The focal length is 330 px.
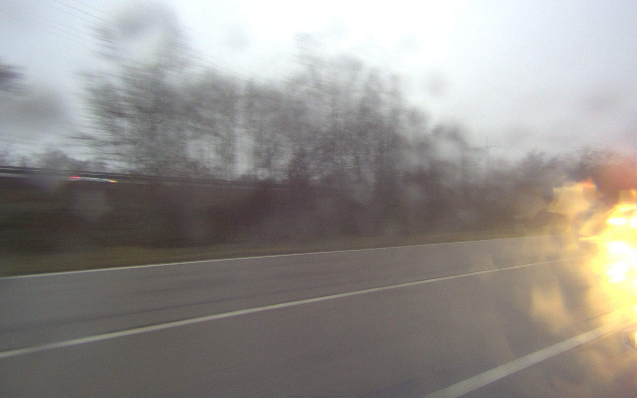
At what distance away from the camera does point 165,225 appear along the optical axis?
12.5 metres

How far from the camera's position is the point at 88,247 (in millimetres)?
10728

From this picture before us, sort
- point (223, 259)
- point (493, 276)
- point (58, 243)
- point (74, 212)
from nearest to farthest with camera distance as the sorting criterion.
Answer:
point (493, 276), point (223, 259), point (58, 243), point (74, 212)

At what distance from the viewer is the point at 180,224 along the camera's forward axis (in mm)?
13042

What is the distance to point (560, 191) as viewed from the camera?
32.4 meters

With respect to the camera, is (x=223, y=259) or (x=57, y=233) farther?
(x=57, y=233)

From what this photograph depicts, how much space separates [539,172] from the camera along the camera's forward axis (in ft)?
119

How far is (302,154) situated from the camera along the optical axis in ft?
64.9

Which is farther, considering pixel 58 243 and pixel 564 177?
pixel 564 177

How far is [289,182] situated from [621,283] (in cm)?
1238

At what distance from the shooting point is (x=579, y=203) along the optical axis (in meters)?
32.8

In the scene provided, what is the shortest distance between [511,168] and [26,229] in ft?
112

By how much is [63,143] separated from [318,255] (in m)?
16.7

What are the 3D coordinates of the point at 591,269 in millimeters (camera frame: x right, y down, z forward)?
(6450, 1547, 7779)

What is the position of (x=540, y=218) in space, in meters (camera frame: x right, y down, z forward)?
(18.28, 1.32, 27.16)

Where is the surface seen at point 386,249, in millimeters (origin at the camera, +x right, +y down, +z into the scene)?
(1990, 1413, 9910)

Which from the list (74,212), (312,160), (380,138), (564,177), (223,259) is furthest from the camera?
(564,177)

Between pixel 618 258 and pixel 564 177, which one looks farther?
pixel 564 177

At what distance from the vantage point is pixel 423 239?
41.5 feet

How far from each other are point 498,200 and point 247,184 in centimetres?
1968

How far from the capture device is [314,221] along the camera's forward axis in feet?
52.8

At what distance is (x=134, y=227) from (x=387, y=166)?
20.7 m

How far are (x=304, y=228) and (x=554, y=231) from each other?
1407cm
